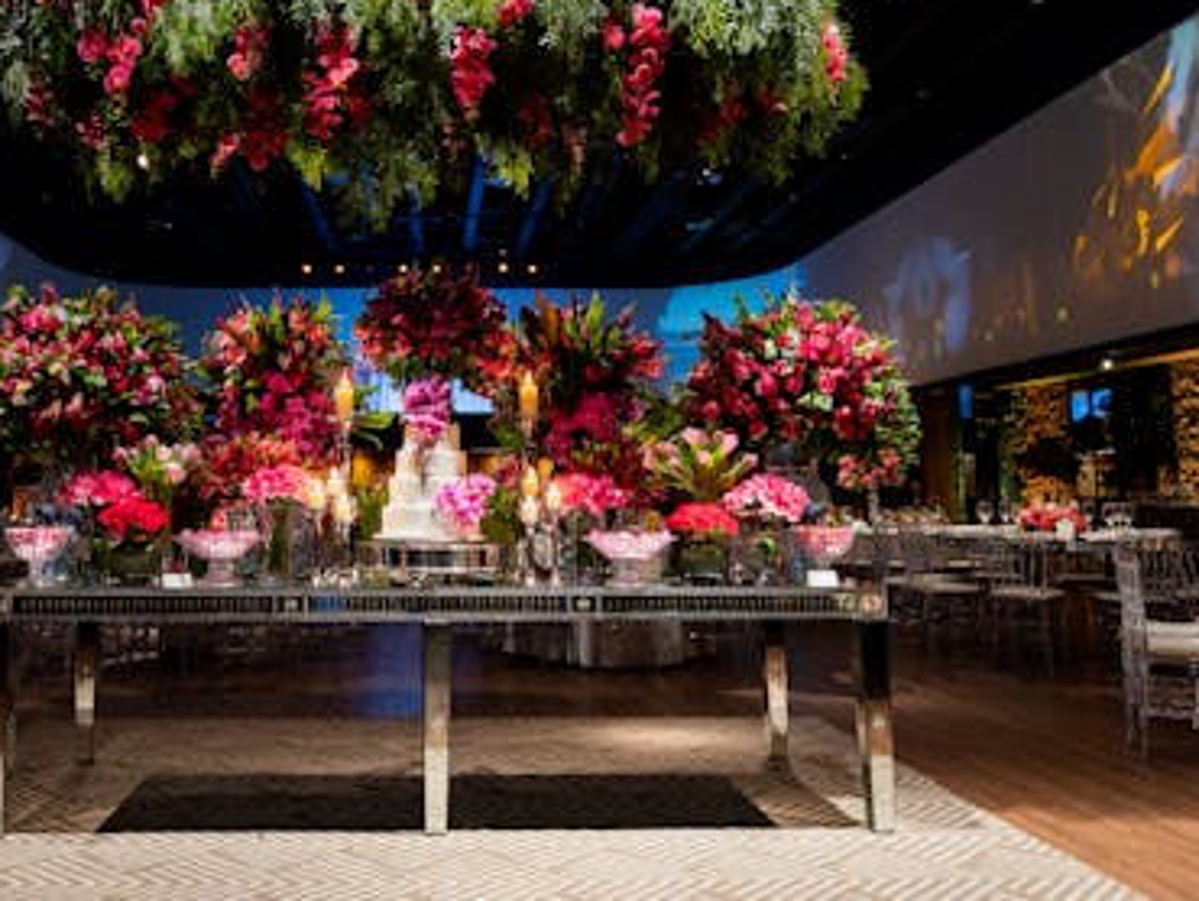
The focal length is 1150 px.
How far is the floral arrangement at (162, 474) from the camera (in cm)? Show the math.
Edge pixels: (115, 459), (200, 459)
Actual size ≈ 32.7 cm
Size in the image = 200 - 115 = 85 px
Distance from the camera = focal length · actual size / size in the image = 1150 · 32.7 / 85 = 442.4 cm
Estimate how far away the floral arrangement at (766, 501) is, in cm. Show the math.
Edge pixels: (725, 493), (810, 504)
Actual size ≈ 31.4 cm
Size in the image = √((810 - 725)² + (504 - 493)²) = 86 px
Distance from the camera = focal length · actual size / size in the image = 1150 · 31.4 / 86 = 419.9 cm
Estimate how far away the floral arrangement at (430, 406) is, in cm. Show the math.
Edge pixels: (427, 376), (427, 444)
Actual size ≈ 37.2 cm
Size in the image = 444 - 376 = 68 px
Distance from the camera = focal length · actual size / size in the image = 1150 · 37.2 / 68 = 629.1 cm
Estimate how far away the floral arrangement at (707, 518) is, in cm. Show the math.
Edge pixels: (665, 520), (739, 520)
Actual size ≈ 27.0 cm
Size in the image = 739 - 665 = 74 px
Distance from the camera = focal length · actual size / size in the image = 1150 · 27.0 / 74 = 419.6 cm
